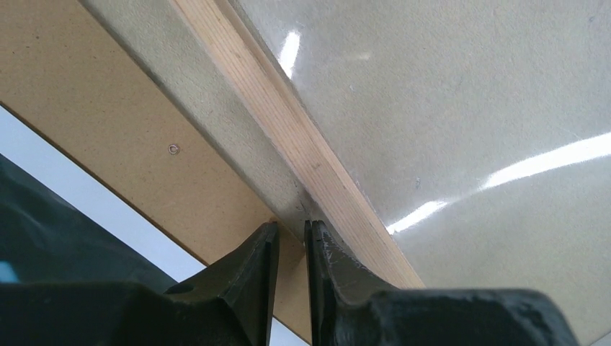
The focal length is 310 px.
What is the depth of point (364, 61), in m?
0.145
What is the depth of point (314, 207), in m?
0.156
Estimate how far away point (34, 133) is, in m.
0.131
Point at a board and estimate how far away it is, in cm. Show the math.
Position in the image: (108, 108)
Edge pixels: (82, 166), (159, 90)
Size in pixels = sqrt((159 - 82)^2 + (166 - 90)^2) = 108 px
Actual size: about 4.9 cm
Depth = focal length * actual size / size in pixels = 310 * 4.9 / 108 = 14.1 cm
